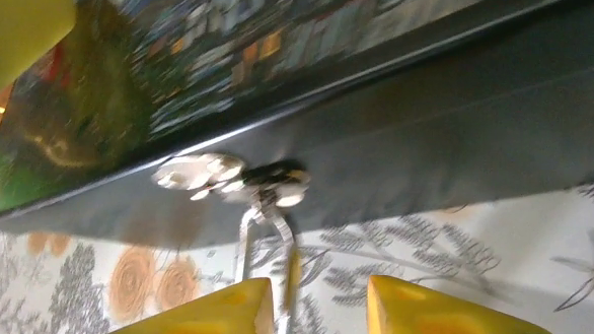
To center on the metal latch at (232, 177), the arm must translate left.
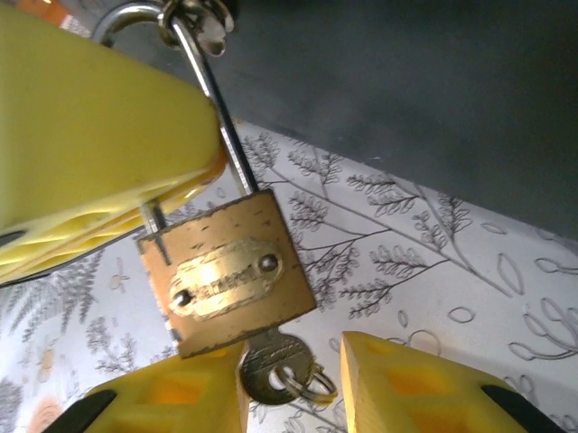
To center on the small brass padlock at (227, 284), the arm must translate left.
